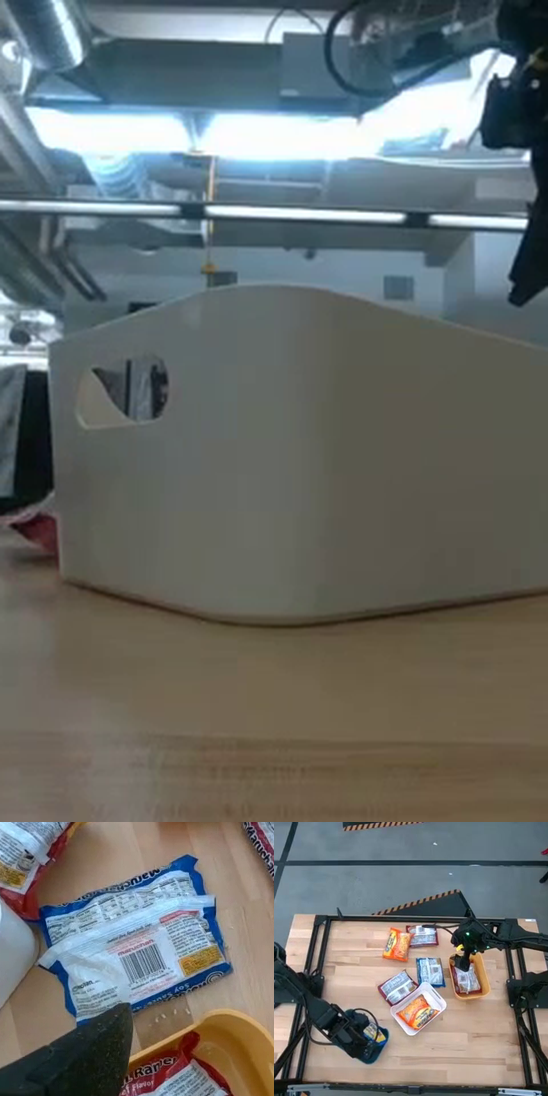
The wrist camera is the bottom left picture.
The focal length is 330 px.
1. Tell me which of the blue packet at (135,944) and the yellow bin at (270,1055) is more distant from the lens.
blue packet
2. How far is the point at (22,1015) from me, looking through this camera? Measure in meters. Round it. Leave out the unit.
0.29
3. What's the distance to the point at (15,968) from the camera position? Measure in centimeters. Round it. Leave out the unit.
27
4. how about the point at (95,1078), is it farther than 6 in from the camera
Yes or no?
no
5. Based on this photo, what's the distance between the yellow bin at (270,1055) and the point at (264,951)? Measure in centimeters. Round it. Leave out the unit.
11
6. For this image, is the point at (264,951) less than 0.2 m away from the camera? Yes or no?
no
